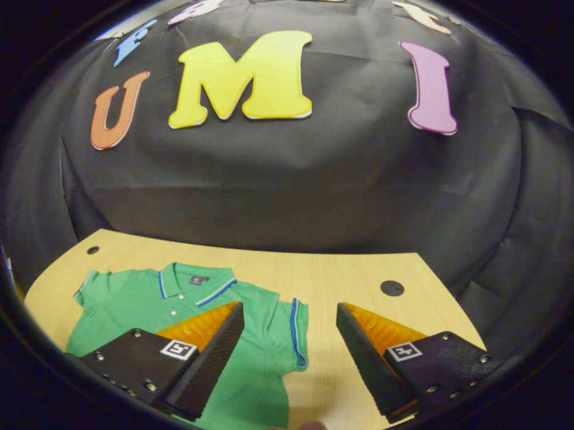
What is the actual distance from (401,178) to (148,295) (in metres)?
0.628

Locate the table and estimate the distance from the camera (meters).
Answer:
(329, 273), 0.407 meters

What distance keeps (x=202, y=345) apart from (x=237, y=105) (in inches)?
18.37

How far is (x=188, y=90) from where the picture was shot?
358 mm

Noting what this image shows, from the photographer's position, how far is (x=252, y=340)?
23.7cm

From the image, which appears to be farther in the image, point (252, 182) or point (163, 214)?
point (163, 214)

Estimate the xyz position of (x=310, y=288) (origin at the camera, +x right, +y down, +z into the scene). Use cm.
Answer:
(4.6, 16.3, 36.4)

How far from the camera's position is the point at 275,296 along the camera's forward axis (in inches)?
13.38

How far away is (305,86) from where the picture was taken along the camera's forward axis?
0.342 metres

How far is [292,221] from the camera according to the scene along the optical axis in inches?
18.45

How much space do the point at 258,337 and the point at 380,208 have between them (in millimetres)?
401

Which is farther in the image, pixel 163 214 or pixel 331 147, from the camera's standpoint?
pixel 163 214

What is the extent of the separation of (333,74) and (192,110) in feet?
1.119

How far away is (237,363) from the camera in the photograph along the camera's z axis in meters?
0.190

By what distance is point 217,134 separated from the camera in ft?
1.309

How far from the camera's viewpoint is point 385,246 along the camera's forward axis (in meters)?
0.489

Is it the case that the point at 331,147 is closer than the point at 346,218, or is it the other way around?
the point at 331,147

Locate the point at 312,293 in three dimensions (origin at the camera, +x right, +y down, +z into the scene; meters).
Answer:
(0.047, 0.169, 0.348)
